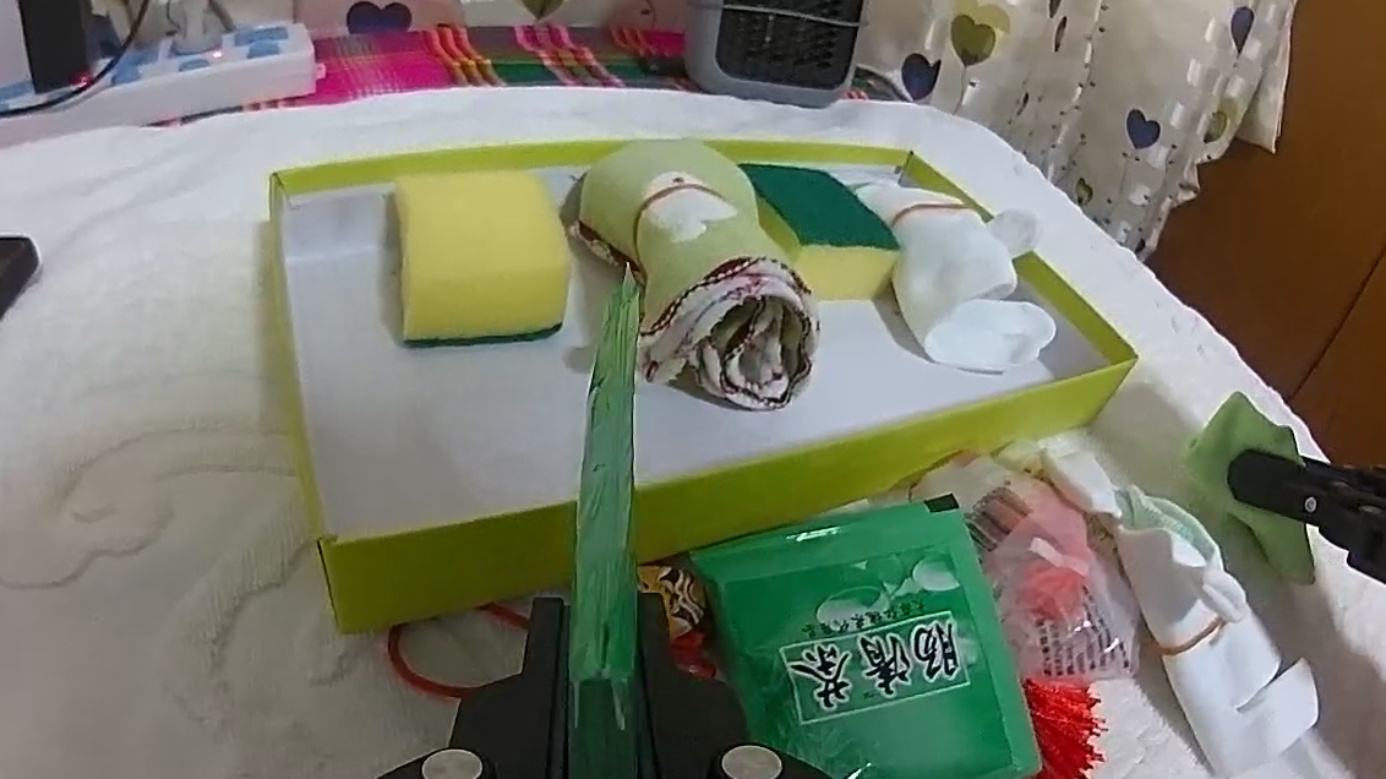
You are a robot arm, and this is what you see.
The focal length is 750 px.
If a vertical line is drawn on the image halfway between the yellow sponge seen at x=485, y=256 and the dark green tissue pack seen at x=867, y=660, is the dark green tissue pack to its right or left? right
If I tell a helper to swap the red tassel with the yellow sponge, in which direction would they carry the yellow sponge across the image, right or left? right
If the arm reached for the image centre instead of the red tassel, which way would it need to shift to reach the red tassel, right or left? right
